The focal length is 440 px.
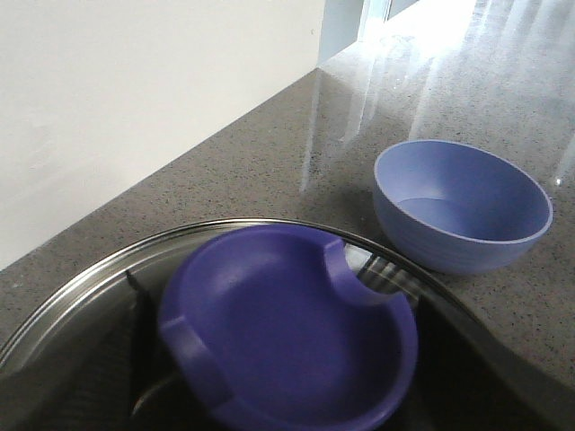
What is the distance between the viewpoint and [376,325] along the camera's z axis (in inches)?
4.33

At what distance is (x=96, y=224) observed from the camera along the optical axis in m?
0.393

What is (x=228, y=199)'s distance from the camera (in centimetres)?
44.1

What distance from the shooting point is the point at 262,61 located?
57.5cm

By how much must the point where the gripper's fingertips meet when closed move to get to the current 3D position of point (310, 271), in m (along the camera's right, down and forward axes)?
(0.007, -0.012, 0.007)

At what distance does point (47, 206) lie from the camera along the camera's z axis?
361 millimetres

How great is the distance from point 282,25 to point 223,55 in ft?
0.430

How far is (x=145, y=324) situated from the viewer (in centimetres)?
10.3

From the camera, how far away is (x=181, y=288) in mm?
110

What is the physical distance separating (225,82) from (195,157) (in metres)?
0.098

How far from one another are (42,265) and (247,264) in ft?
0.959

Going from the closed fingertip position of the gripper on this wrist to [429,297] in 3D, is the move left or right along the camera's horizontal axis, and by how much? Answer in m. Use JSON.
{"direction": "right", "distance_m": 0.035}

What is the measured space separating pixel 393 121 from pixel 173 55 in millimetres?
319

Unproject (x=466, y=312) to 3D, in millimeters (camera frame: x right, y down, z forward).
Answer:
(74, 48, 185)

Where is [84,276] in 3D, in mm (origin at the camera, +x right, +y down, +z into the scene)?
(-76, 29, 165)

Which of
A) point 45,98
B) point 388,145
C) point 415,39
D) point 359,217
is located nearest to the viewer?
point 45,98

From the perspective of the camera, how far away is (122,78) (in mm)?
376

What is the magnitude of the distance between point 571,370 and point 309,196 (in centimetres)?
26.2

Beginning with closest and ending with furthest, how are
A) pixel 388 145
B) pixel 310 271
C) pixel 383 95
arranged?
pixel 310 271, pixel 388 145, pixel 383 95

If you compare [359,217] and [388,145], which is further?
[388,145]

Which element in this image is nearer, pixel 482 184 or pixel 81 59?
pixel 81 59

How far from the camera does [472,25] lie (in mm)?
1024

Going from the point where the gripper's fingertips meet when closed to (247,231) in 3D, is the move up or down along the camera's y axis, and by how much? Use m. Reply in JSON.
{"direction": "up", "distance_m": 0.023}

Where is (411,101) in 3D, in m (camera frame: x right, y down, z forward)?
(0.186, -0.146, 0.670)

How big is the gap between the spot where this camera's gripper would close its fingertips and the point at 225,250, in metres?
0.026

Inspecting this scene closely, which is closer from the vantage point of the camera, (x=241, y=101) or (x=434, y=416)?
(x=434, y=416)
